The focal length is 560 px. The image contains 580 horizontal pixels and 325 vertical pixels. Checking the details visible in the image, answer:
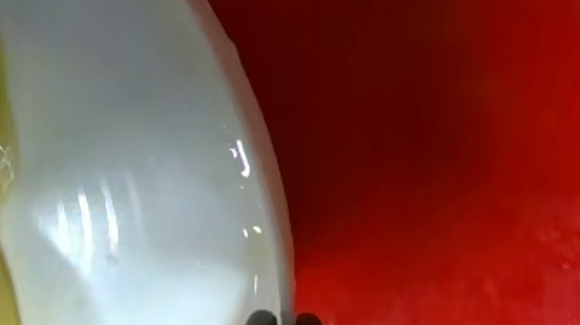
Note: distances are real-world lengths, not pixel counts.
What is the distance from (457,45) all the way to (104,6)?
0.063 m

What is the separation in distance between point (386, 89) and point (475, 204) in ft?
0.078

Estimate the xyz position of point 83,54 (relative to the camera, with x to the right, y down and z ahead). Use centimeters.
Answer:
(-4.0, -2.1, 10.8)

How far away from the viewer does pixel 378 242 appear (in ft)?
0.336

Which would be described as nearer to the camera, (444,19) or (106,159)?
(444,19)

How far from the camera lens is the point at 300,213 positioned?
0.349 feet

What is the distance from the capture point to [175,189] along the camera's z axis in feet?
0.366

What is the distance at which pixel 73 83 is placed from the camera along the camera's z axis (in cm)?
11.2

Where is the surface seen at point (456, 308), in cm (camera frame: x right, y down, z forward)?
(2.9, 2.6, 10.1)

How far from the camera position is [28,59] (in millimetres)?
114

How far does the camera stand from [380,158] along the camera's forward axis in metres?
0.096

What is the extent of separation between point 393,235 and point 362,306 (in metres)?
0.017

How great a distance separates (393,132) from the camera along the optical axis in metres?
0.093

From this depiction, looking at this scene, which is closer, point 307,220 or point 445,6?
point 445,6

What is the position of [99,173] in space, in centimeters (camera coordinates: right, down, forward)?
(-4.0, 0.2, 11.8)

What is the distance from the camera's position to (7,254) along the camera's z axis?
0.137 meters

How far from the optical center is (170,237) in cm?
11.7

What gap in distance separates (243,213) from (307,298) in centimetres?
2.2

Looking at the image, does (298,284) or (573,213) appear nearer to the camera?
(573,213)
